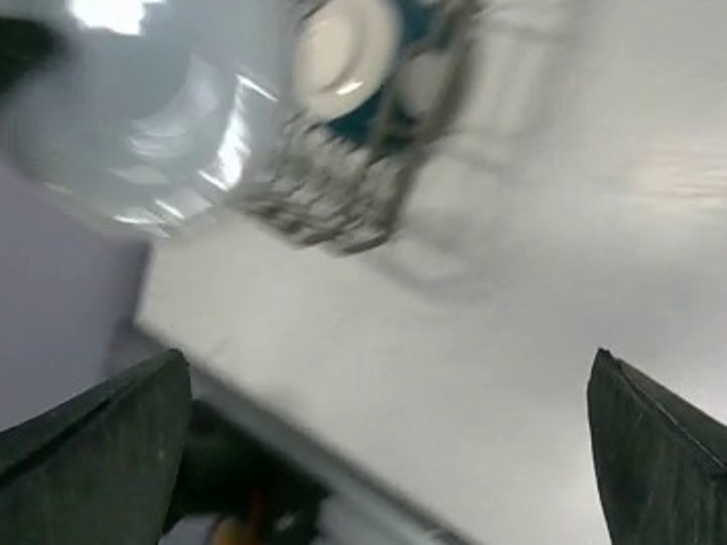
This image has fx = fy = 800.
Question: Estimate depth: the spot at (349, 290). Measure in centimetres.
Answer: 59.5

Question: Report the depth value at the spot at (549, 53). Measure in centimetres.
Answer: 47.6

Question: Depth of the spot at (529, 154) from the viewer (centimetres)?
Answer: 47.8

